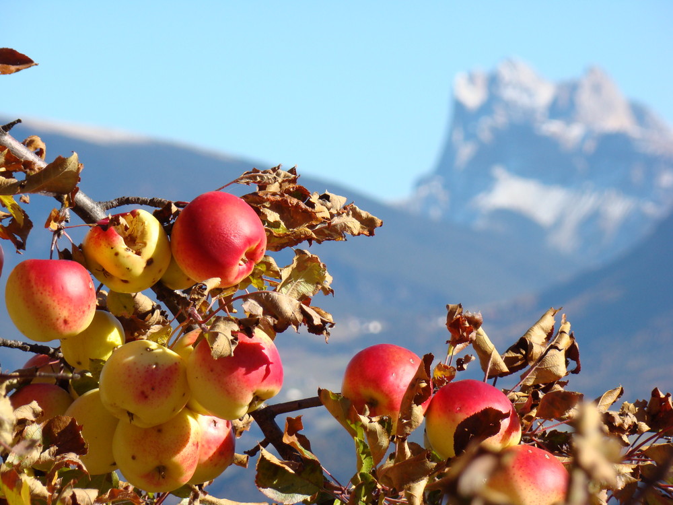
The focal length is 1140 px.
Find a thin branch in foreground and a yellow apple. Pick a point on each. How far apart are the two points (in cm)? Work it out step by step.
Thin branch in foreground: pixel (133, 202), depth ≈ 88.5 cm
Yellow apple: pixel (144, 383), depth ≈ 81.7 cm
Difference across the image ≈ 13.4 cm
Depth difference = 88.5 - 81.7 = 6.8 cm
Distance = √(difference across the image² + depth difference²) = √(13.4² + 6.8²) = 15.0 cm
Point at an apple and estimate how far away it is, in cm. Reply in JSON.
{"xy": [470, 418], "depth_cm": 82.5}
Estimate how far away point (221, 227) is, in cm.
87.6
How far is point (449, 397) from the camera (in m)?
0.888
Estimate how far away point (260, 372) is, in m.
0.861
